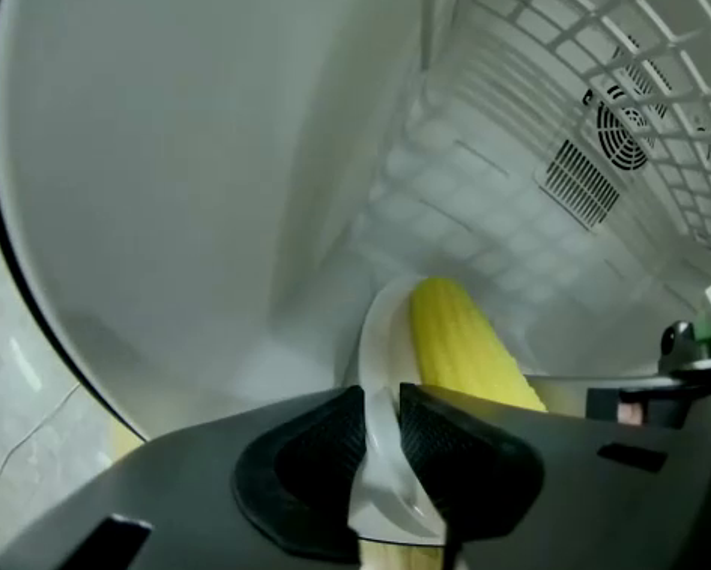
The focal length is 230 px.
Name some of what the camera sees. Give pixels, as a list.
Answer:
- white plate (375, 345)
- round fan grille (618, 136)

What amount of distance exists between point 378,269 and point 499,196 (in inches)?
5.22

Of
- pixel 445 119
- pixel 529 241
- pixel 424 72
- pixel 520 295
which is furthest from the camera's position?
pixel 520 295

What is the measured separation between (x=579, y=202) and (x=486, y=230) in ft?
0.33

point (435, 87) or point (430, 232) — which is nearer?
point (435, 87)

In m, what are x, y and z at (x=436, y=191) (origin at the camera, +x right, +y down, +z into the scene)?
(0.071, -0.083, 0.183)

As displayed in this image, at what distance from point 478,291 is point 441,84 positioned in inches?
7.81

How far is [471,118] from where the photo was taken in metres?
0.14

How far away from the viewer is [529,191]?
0.16m

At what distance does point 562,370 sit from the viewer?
0.692 ft

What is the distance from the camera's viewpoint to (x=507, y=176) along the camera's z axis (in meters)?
0.16

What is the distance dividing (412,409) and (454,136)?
0.652 ft

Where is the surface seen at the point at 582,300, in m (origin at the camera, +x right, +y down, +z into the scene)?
(0.263, 0.021, 0.190)

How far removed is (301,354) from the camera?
4.62 inches

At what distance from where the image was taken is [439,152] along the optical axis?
16.5cm

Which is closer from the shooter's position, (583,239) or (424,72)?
(424,72)

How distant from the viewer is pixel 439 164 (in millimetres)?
170

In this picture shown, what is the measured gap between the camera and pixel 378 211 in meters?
0.20
